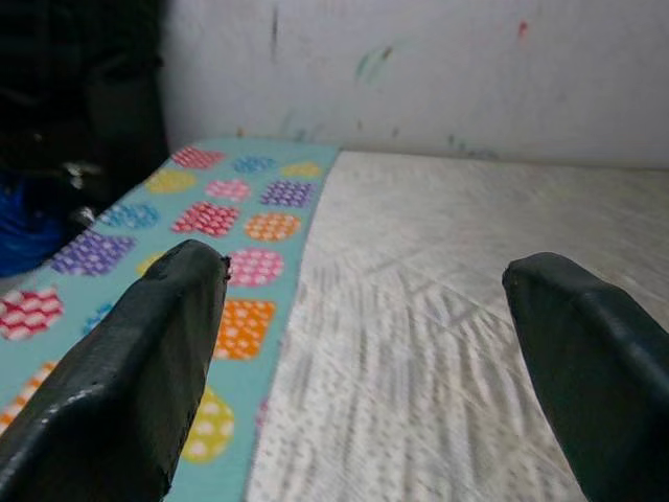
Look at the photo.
depth check: the point at column 537, row 22 vs the point at column 322, row 232, which is farther
1. the point at column 537, row 22
2. the point at column 322, row 232
Answer: 1
Given 210 centimeters, is the point at column 188, row 208 nearer the camera than that?
1. No
2. Yes
Answer: 2
Estimate how far the point at column 480, row 173 lies from the point at column 398, row 204 in the physical scene.
1. 19 centimeters
2. 37 centimeters
Answer: 2
Estimate how far from the lens the point at column 398, row 204 is.
1. 110 centimeters
2. 65 centimeters
3. 38 centimeters
4. 187 centimeters
Answer: 1
Okay, the point at column 430, row 389 versus the point at column 456, row 204: which one's closer to the camera?
1. the point at column 430, row 389
2. the point at column 456, row 204
Answer: 1
What's the range from the camera to the point at column 480, row 173?
1. 419 centimeters
2. 234 centimeters
3. 131 centimeters
4. 751 centimeters
Answer: 3
What's the length of the vector from the point at column 430, row 389 to the point at column 322, row 232?
1. 81 centimeters
2. 15 centimeters
3. 27 centimeters
4. 47 centimeters
Answer: 4
Can you measure the point at column 188, row 208 to the point at column 537, row 22?
1. 290 centimeters
2. 69 centimeters
3. 112 centimeters
4. 180 centimeters
Answer: 3
